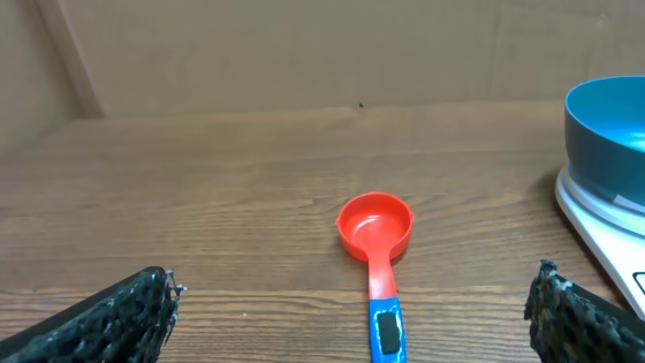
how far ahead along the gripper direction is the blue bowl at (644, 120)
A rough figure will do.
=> 28 cm.
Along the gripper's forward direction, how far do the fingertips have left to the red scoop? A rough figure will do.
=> 21 cm.
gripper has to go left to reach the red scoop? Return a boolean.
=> False
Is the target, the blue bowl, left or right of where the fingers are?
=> Right.
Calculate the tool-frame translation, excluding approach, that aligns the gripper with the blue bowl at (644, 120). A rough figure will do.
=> Right by 29 cm; down by 6 cm.
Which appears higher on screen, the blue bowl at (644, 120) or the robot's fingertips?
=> The blue bowl at (644, 120).
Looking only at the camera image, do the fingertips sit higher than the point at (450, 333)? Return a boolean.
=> True.
